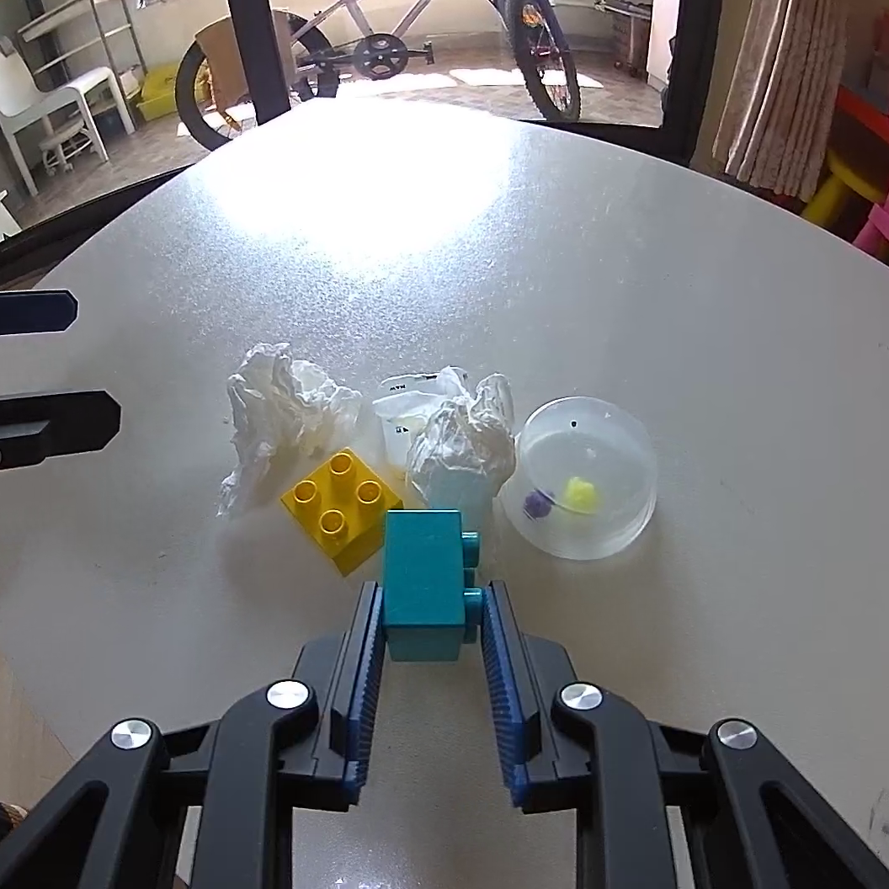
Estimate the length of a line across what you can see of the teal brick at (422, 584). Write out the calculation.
Actual span ≈ 2.0 cm
Edge pixels: (381, 582), (466, 588)
Span in the image = √((466 - 381)² + (588 - 582)²) = 85 px
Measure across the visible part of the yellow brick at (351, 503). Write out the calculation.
Actual span ≈ 3.1 cm
Edge pixels: (311, 540), (380, 478)
Span in the image = √((380 - 311)² + (540 - 478)²) = 93 px
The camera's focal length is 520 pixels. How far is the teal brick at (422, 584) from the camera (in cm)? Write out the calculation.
Distance = focal length × actual span / span in the image = 520 × 2.0 / 85 = 12.2 cm
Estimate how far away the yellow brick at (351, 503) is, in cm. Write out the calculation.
Distance = focal length × actual span / span in the image = 520 × 3.1 / 93 = 17.3 cm
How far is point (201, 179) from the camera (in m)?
0.378
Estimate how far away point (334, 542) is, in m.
0.167
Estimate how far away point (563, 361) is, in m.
0.227
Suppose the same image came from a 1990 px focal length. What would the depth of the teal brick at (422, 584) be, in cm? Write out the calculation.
Distance = focal length × actual span / span in the image = 1990 × 2.0 / 85 = 46.8 cm
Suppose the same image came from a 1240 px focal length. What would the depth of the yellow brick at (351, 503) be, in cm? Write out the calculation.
Distance = focal length × actual span / span in the image = 1240 × 3.1 / 93 = 41.3 cm
